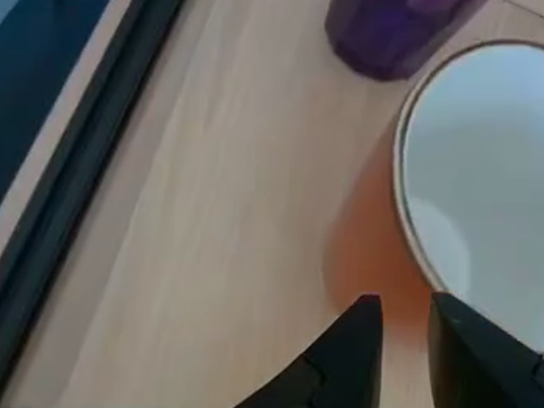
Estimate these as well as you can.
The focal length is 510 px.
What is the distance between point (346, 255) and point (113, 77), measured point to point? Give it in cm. 15.6
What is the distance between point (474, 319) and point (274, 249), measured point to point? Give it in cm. 16.1
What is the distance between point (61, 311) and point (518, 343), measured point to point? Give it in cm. 23.1
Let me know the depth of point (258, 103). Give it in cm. 26.4
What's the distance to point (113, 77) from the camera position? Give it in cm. 28.7
